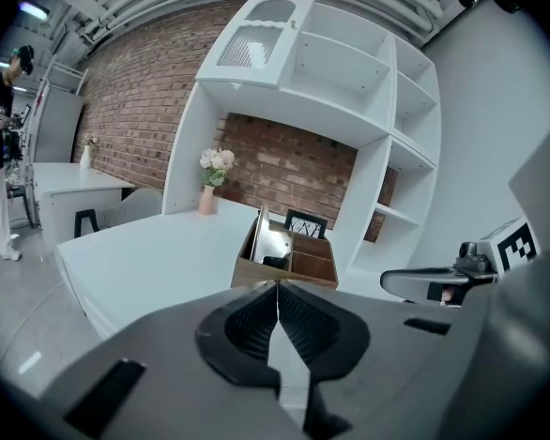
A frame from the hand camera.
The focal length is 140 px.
How far is the blade at (264, 235) from where the picture was taken? [inches] A rough figure will do. Digits only.
Answer:
12
Which is nearer in depth, the spot at pixel (263, 80) or the spot at pixel (252, 152)?
Answer:
spot at pixel (263, 80)
how far away is the spot at pixel (283, 107) from the camera in this shot
[inches] A rough figure will do. Digits only.
Answer:
17
Camera-to-spot at pixel (282, 339) range? [inches] A rough figure will do. Digits only.
Answer:
7
